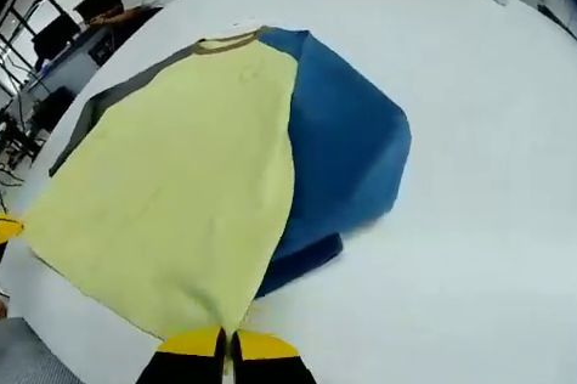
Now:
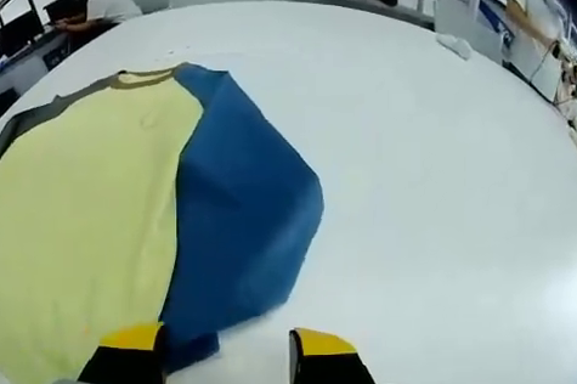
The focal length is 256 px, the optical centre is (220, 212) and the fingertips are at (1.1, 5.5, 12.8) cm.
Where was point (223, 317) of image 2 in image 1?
[344, 224]
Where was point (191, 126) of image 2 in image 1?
[291, 76]
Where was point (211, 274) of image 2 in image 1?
[331, 189]
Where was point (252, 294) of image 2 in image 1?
[362, 205]
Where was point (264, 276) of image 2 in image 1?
[370, 190]
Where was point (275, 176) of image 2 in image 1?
[369, 112]
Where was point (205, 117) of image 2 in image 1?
[301, 67]
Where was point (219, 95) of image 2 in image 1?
[307, 49]
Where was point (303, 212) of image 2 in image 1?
[395, 139]
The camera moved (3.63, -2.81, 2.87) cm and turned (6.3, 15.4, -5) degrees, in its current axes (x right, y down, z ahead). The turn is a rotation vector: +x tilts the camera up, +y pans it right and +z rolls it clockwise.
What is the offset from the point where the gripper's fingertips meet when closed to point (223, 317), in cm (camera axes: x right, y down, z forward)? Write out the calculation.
Match in image 1: (344, 224)
Lens distortion: small
Corrected for the turn = (344, 224) rotated by (-6.3, -15.4, 5) degrees = (266, 258)
Shift in y = 258 − 317 = -59 px
Pixels from centre = 258 − 212 = 46 px
Depth = (focal length × move down − pixels from centre × move ahead) ÷ shift = (256 × (-2.81) − 46 × 2.87) ÷ (-59) = (-719.36 − 132.02) ÷ (-59) = -851.38 ÷ (-59) = 14.4 cm
Right of the camera ≈ 0.1 cm
Down from the camera ≈ 6.3 cm
Offset = (right, down, depth) − fingertips = (0.1, 6.3, 14.4) − (1.1, 5.5, 12.8) = (-1.0, 0.8, 1.6) cm
If I closed now, would that point be between the fingertips? no
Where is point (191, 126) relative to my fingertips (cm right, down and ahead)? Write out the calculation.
Match in image 1: (291, 76)
Lens distortion: too large to triangulate
Estimated depth ≈ 23.1 cm
Right of the camera ≈ -2.8 cm
Down from the camera ≈ -8.1 cm
Offset = (right, down, depth) − fingertips = (-2.8, -8.1, 23.1) − (1.1, 5.5, 12.8) = (-3.9, -13.6, 10.3) cm
If I closed now, would that point be between the fingertips? no
